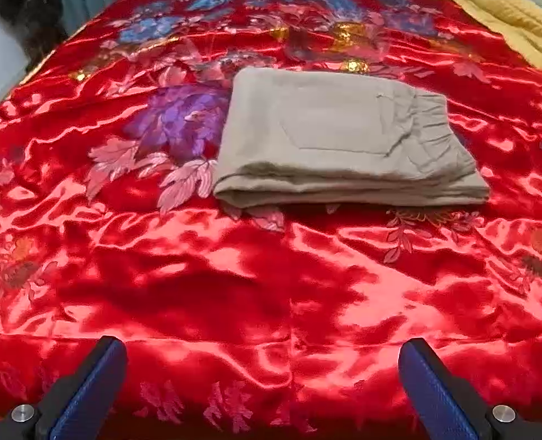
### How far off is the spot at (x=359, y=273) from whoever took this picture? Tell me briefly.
The spot at (x=359, y=273) appears at a camera distance of 27.9 cm.

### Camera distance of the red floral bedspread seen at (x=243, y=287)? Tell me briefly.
The camera sees the red floral bedspread seen at (x=243, y=287) at a depth of 27.0 cm.

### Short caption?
Folded beige pants on shiny red floral fabric

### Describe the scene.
A folded beige garment with an elastic waistband, likely pants, lies on a shiny red cover patterned with purple, blue, pink and gold flowers. Two gripper fingers, dark with blue inner faces, reach in from the bottom corners. Some yellow fabric shows at the top right.

